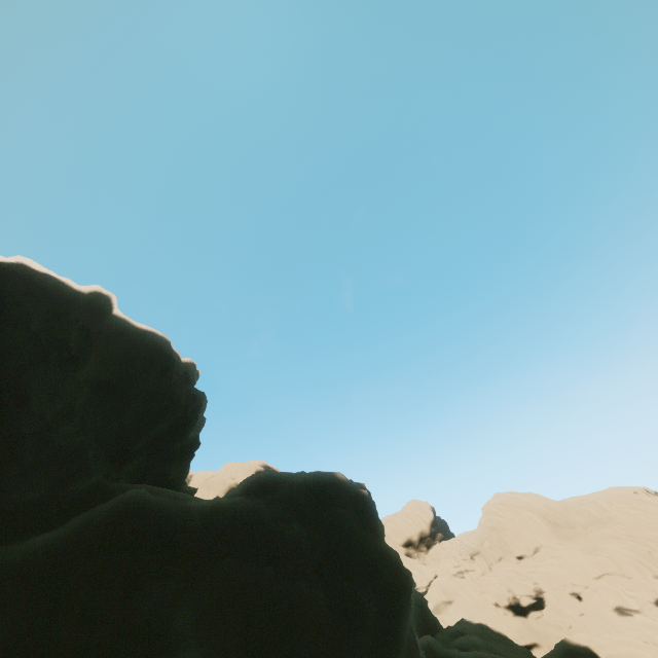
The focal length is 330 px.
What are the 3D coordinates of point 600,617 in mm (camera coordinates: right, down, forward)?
(36136, 38322, 43719)

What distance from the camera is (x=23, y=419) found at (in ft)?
69.3

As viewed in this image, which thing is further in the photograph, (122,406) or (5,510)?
(122,406)

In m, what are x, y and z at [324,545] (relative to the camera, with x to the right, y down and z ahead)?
(-0.26, 11.96, 18.19)

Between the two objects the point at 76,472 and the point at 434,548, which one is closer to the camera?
the point at 76,472

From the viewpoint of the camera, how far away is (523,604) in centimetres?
4978

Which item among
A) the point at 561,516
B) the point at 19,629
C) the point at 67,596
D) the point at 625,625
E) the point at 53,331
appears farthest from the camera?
the point at 561,516

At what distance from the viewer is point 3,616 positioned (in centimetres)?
1373

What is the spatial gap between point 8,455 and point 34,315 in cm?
1037

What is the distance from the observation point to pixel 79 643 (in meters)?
14.1

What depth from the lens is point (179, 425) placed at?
31.8 meters

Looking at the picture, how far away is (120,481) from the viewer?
86.9 ft

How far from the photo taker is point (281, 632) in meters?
13.4

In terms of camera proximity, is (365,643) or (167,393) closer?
(365,643)

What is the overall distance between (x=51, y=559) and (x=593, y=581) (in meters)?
63.7

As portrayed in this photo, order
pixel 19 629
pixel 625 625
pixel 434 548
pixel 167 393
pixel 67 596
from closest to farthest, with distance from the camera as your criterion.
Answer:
pixel 19 629, pixel 67 596, pixel 167 393, pixel 625 625, pixel 434 548

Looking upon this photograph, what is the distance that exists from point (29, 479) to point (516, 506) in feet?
248

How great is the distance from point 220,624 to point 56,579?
8.16m

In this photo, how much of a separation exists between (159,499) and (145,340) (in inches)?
697

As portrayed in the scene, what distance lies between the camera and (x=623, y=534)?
162 ft

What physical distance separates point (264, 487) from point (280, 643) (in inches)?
490

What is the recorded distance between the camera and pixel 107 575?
15789mm

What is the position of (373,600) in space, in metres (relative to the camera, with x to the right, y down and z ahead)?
(2.19, 13.32, 16.11)
